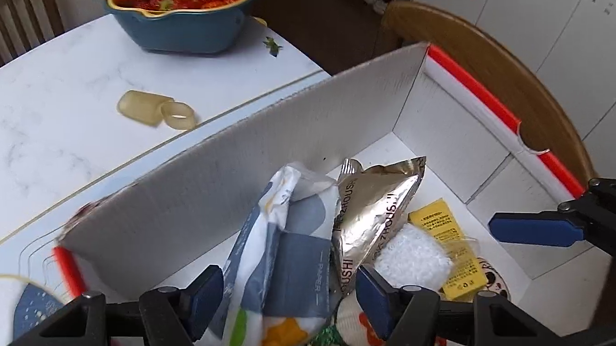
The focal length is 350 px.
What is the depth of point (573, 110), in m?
1.217
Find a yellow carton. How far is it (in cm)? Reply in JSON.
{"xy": [446, 229], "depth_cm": 22.1}
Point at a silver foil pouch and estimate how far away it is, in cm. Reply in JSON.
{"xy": [371, 206], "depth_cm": 21.6}
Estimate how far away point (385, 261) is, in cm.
20.1
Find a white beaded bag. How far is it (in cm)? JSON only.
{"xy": [413, 260], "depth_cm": 19.7}
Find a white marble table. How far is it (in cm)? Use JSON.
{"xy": [18, 122], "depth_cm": 30.1}
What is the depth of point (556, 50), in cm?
114.8
